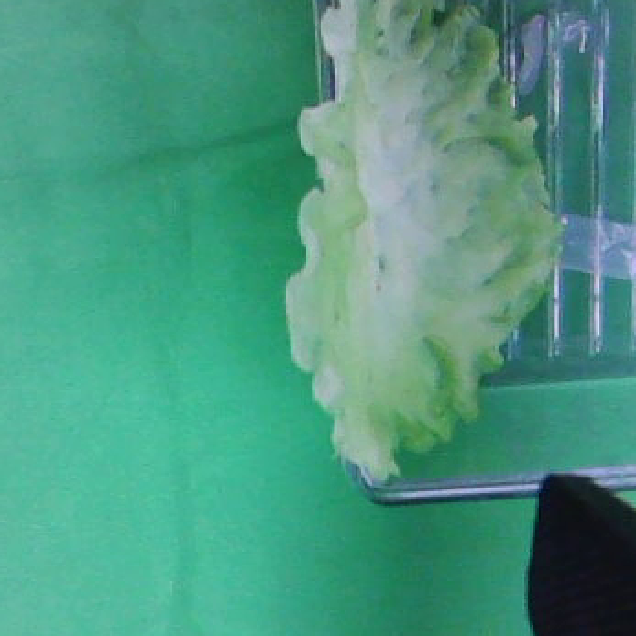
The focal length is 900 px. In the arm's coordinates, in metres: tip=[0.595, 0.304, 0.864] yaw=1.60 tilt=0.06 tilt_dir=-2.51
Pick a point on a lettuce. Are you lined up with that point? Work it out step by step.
Lettuce: pixel (422, 257)
Spot straight below the gripper: (261, 272)
Error right in the picture ≈ 0.040 m
Error up in the picture ≈ 0.011 m
Picture right, in the arm's axes = (cos(yaw), sin(yaw)) = (cos(1.60), sin(1.60)) = (-0.029, 1.000)
Picture up, in the arm's axes = (-sin(yaw), cos(yaw)) = (-1.000, -0.029)
Move = error right · picture right + error up · picture up = 0.040 · (-0.029, 1.000) + 0.011 · (-1.000, -0.029) = (-0.012, 0.040) m
Goal = tip + move = (0.595, 0.304) + (-0.012, 0.040) = (0.583, 0.344) m
Distance to move = √((-0.012)² + 0.040²) = 0.042 m
Lined up (within 0.02 m)? 0.042 ≥ 0.02, so no
